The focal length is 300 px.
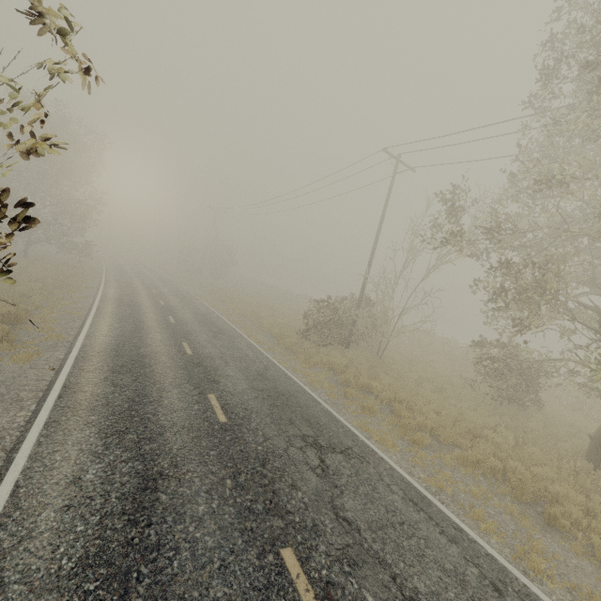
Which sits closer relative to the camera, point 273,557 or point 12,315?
point 273,557

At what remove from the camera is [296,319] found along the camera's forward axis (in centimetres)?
2541

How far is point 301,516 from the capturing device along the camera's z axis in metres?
5.00

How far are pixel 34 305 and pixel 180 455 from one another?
13392mm

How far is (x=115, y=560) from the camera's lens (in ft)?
12.4

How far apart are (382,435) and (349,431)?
1.26 metres

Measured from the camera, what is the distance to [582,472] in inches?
323

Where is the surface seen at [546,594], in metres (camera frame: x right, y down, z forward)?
(3.81, 4.57, 4.66)

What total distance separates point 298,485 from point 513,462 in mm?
6561

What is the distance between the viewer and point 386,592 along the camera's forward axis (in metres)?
4.04

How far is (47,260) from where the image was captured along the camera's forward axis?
29.3m

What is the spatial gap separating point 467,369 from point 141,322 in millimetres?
19399

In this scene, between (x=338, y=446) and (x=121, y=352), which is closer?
(x=338, y=446)

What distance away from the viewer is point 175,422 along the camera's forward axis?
6941mm

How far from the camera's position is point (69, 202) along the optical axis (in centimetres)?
2739

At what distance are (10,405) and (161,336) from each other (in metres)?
6.40

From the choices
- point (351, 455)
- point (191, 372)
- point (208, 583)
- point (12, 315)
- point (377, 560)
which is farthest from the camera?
point (12, 315)

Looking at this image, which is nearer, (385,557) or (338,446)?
(385,557)

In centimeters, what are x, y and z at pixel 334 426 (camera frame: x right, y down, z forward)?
(97, 356, 847)

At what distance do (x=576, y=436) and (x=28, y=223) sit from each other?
16389mm

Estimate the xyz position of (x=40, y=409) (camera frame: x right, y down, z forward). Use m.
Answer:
(-5.69, 2.40, 6.59)

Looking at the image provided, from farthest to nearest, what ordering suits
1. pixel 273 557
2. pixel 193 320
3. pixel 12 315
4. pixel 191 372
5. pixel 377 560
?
1. pixel 193 320
2. pixel 12 315
3. pixel 191 372
4. pixel 377 560
5. pixel 273 557
